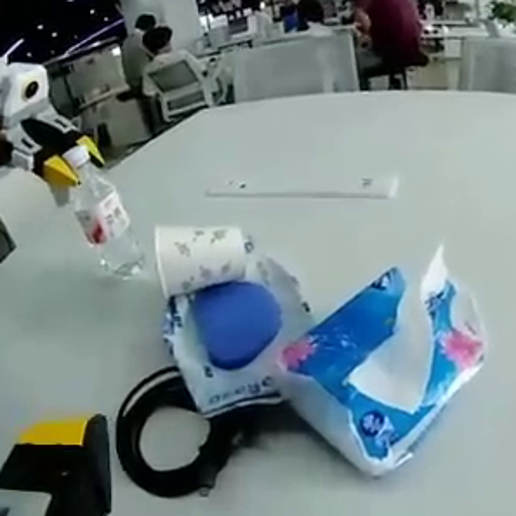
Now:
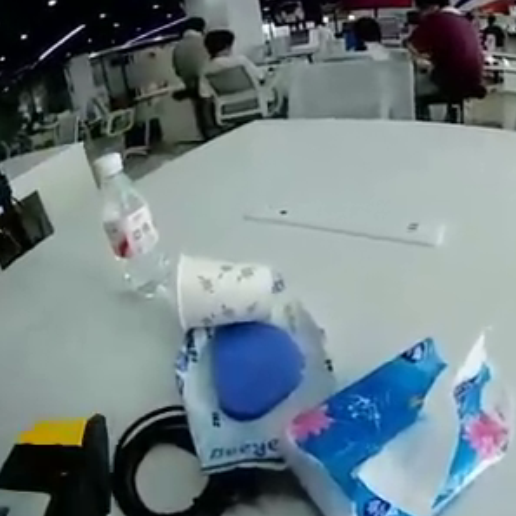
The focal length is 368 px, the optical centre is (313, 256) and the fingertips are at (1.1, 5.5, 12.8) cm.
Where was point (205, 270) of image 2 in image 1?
[180, 236]
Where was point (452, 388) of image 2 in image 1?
[421, 301]
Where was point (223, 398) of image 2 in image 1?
[212, 352]
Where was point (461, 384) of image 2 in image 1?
[429, 299]
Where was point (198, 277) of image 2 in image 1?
[174, 243]
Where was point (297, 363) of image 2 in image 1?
[275, 311]
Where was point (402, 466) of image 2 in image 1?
[387, 370]
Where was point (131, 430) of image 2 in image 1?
[129, 397]
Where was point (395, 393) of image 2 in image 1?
[370, 317]
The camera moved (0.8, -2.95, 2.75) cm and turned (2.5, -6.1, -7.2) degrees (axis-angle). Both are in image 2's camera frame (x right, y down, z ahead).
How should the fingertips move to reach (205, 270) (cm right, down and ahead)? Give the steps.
In image 1: (180, 236)
Lens distortion: too large to triangulate
Estimated depth ≈ 31.8 cm
Right of the camera ≈ -9.6 cm
Down from the camera ≈ 1.3 cm
Offset = (right, down, depth) − fingertips = (-9.6, 1.3, 31.8) − (1.1, 5.5, 12.8) = (-10.7, -4.2, 19.0) cm
Between the fingers? no
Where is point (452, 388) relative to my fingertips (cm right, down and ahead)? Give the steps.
In image 1: (421, 301)
Lens distortion: too large to triangulate
Estimated depth ≈ 18.2 cm
Right of the camera ≈ 7.6 cm
Down from the camera ≈ 7.2 cm
Offset = (right, down, depth) − fingertips = (7.6, 7.2, 18.2) − (1.1, 5.5, 12.8) = (6.5, 1.7, 5.4) cm
Between the fingers? no
